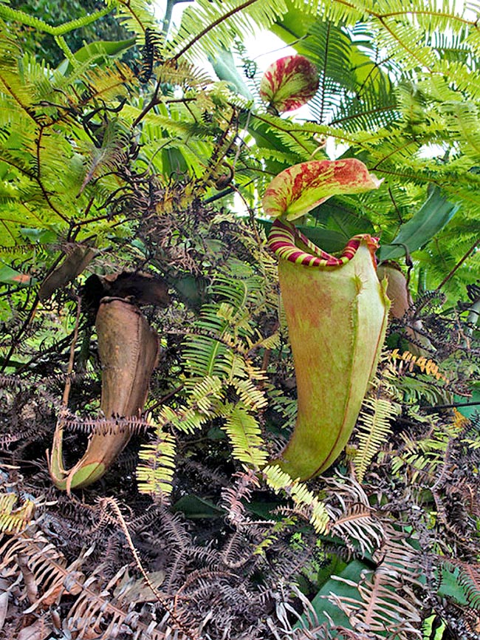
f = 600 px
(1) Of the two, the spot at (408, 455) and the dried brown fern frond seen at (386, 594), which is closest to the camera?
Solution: dried brown fern frond seen at (386, 594)
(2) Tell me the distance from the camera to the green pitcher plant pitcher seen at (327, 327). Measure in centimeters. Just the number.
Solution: 41.9
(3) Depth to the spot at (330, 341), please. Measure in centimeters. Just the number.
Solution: 41.8
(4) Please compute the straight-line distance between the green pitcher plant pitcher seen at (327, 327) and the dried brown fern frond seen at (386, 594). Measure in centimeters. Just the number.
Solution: 17.8
